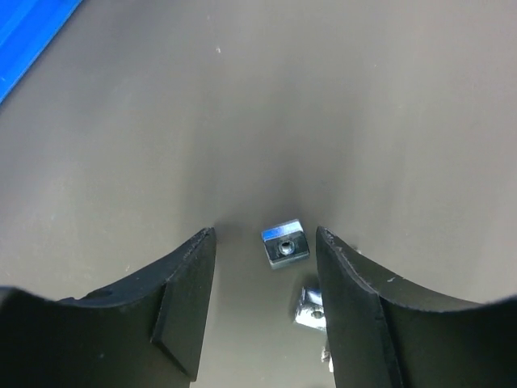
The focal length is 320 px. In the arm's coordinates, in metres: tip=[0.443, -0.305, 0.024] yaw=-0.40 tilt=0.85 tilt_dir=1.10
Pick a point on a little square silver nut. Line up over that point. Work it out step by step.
Little square silver nut: at (284, 240)
Where the gripper would land: (264, 234)
Error right in the picture ≈ 0.009 m
Error up in the picture ≈ -0.004 m
Picture right, in the arm's axes = (cos(yaw), sin(yaw)) = (cos(-0.40), sin(-0.40)) = (0.921, -0.389)
Picture up, in the arm's axes = (-sin(yaw), cos(yaw)) = (0.389, 0.921)
Move = error right * picture right + error up * picture up = 0.009 * (0.921, -0.389) + (-0.004) * (0.389, 0.921) = (0.007, -0.007) m
New position = tip + move = (0.443, -0.305) + (0.007, -0.007) = (0.450, -0.312) m
Distance to move = sqrt(0.007^2 + (-0.007)^2) = 0.010 m
Lined up before moving (within 0.02 m)? 0.010 < 0.02, so yes
